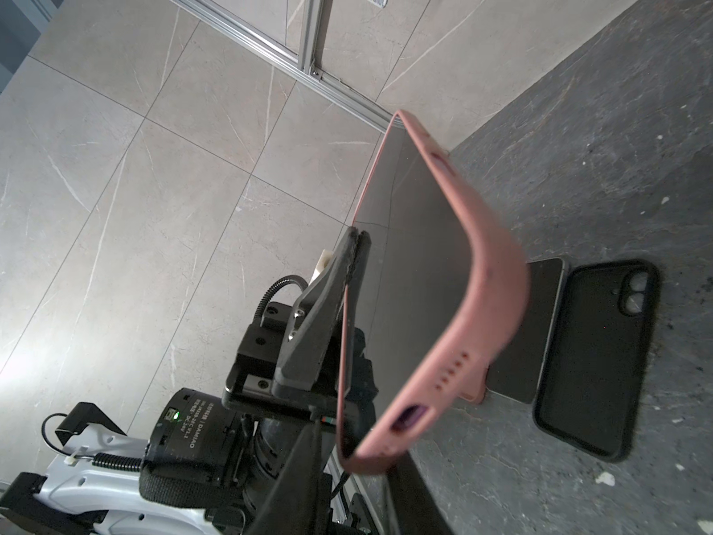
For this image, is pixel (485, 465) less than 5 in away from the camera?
no
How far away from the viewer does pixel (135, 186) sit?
Looks like 25.7 in.
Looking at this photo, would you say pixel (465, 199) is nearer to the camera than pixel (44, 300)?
yes
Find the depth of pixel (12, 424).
About 22.2 in from the camera.
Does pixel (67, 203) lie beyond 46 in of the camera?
no
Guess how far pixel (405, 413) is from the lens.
2.4 in or so.
